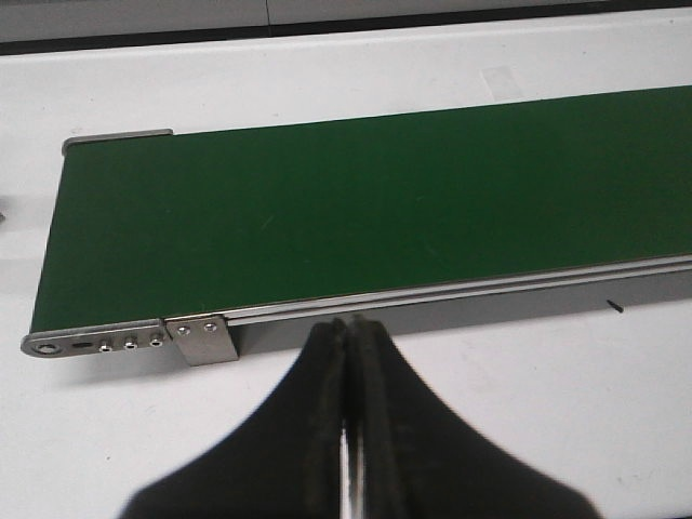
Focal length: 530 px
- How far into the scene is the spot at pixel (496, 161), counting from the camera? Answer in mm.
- 382mm.
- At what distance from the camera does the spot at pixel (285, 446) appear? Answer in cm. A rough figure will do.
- 7cm.
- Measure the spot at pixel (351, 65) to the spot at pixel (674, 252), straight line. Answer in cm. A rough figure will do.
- 34cm.
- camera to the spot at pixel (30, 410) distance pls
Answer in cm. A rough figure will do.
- 35cm.
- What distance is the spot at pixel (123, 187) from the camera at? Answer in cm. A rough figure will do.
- 37cm.
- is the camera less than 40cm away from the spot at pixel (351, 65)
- Nope.
